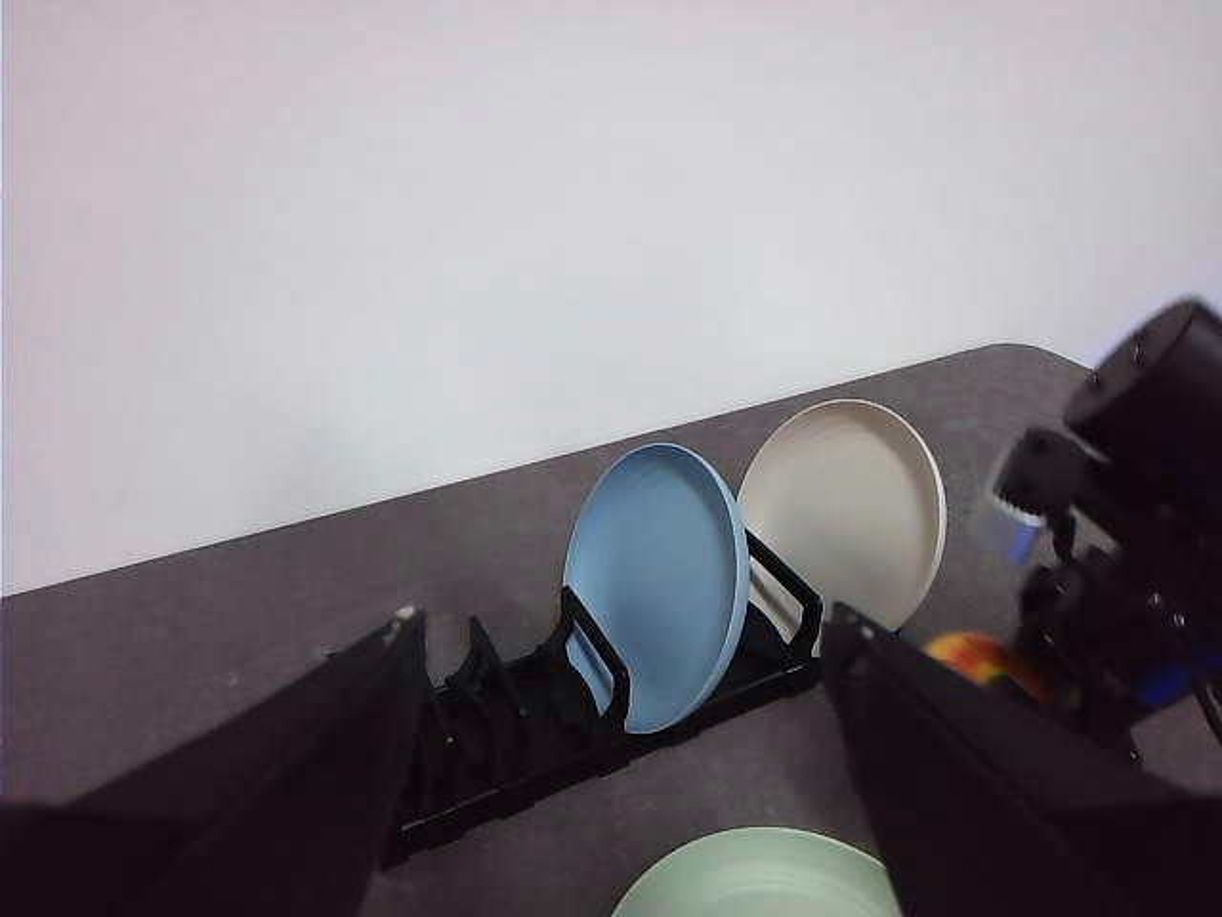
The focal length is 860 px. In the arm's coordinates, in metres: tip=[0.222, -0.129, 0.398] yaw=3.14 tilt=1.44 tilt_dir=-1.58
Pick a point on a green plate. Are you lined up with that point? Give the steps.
Green plate: pixel (745, 870)
Spot straight below the gripper: below the picture
Error right in the picture ~ 0.067 m
Error up in the picture ~ 0.234 m
Picture right, in the arm's axes = (cos(yaw), sin(yaw)) = (cos(3.14), sin(3.14)) = (-1.000, 0.002)
Picture up, in the arm's axes = (-sin(yaw), cos(yaw)) = (-0.002, -1.000)
Move = error right * picture right + error up * picture up = 0.067 * (-1.000, 0.002) + 0.234 * (-0.002, -1.000) = (-0.067, -0.234) m
New position = tip + move = (0.222, -0.129) + (-0.067, -0.234) = (0.155, -0.363) m
Distance to move = sqrt((-0.067)**2 + (-0.234)**2) = 0.243 m
Lined up (within 0.02 m)? 0.243 >= 0.02, so no
